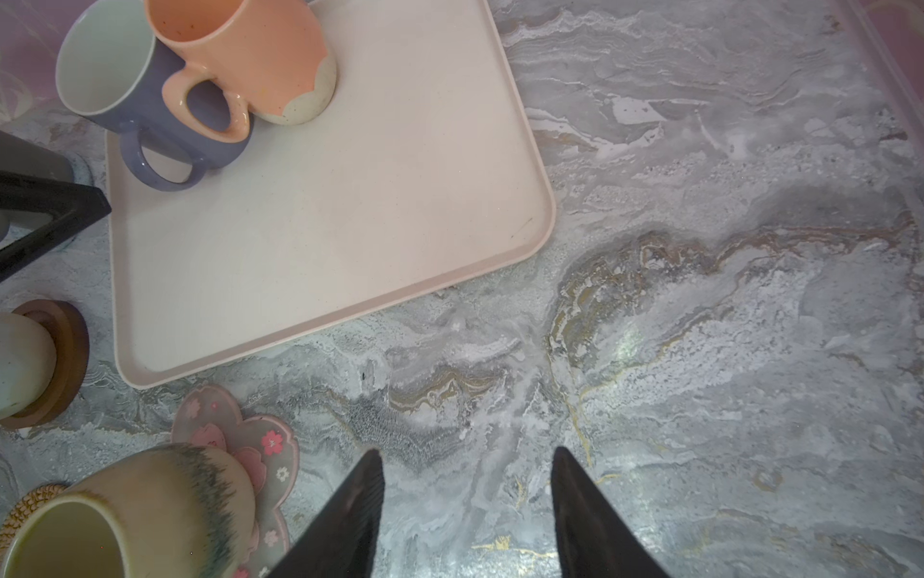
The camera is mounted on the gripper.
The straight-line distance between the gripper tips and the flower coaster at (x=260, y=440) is 0.232 m.
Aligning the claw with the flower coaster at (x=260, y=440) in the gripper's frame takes 0.156 m left and 0.129 m down.
